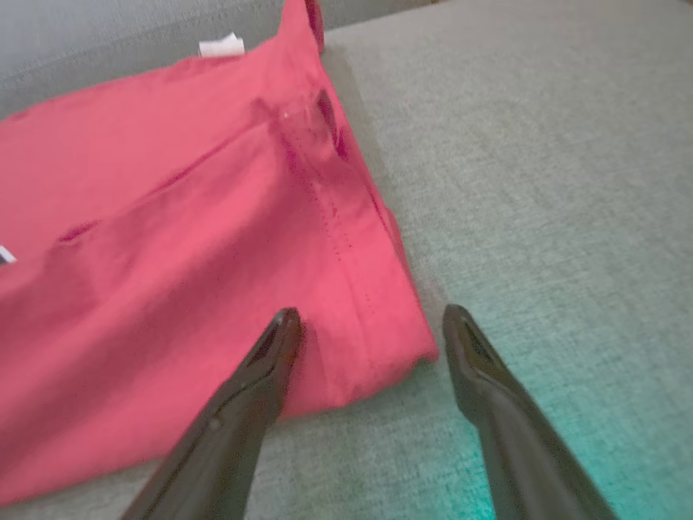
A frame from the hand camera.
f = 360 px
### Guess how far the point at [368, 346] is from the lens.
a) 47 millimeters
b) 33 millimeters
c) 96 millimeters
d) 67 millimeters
c) 96 millimeters

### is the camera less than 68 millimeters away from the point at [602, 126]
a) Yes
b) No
b) No

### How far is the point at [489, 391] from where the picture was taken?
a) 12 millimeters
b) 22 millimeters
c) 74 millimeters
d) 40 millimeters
c) 74 millimeters

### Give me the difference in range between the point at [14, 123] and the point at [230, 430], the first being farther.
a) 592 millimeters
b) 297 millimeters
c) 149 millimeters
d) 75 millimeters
c) 149 millimeters

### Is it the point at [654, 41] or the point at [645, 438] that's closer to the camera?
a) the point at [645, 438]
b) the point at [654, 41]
a) the point at [645, 438]

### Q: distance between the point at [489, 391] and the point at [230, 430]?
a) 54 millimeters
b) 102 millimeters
a) 54 millimeters

